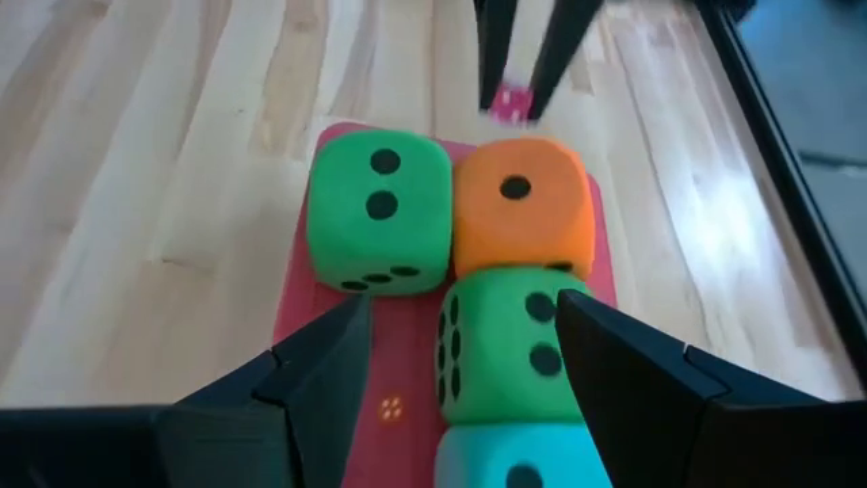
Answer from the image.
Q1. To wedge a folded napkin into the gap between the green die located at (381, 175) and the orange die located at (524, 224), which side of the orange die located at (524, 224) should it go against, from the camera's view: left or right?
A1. left

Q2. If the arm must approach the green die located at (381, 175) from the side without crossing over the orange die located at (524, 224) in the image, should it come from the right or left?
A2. left

